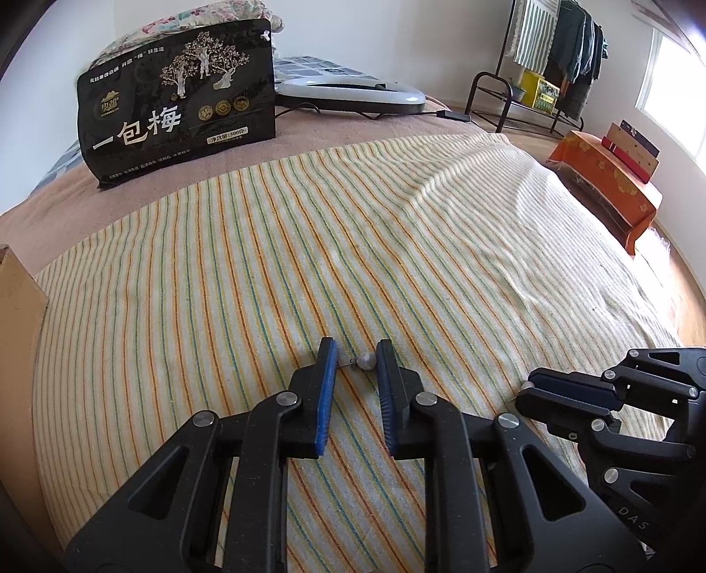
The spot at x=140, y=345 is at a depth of 111mm.
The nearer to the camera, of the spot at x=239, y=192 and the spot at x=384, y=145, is the spot at x=239, y=192.
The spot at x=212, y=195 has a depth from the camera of 191mm.
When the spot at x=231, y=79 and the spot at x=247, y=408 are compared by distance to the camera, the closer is the spot at x=247, y=408.
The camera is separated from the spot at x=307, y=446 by 63mm.
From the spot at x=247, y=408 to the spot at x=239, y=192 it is 161mm.
